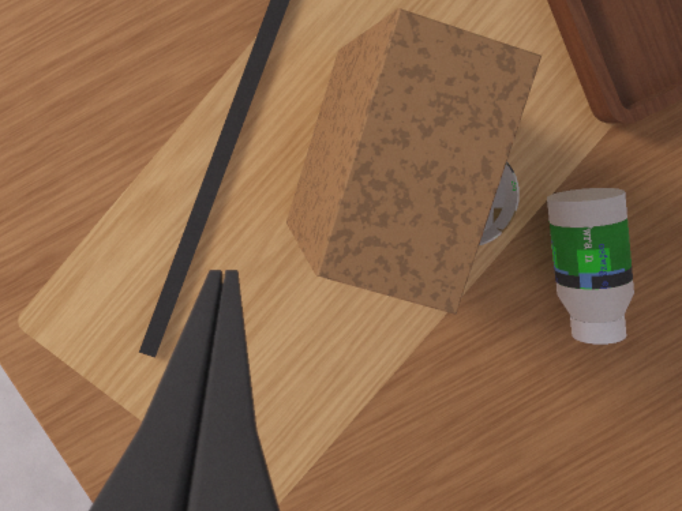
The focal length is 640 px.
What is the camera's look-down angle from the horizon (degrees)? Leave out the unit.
75
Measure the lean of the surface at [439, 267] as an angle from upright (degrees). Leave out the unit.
90
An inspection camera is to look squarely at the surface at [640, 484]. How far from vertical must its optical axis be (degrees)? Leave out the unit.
0
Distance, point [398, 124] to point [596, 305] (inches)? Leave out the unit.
8
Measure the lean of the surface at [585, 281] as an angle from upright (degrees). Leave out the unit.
50
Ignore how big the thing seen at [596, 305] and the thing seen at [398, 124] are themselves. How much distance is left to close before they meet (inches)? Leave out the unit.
3
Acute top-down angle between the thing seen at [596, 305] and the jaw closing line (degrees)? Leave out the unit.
80
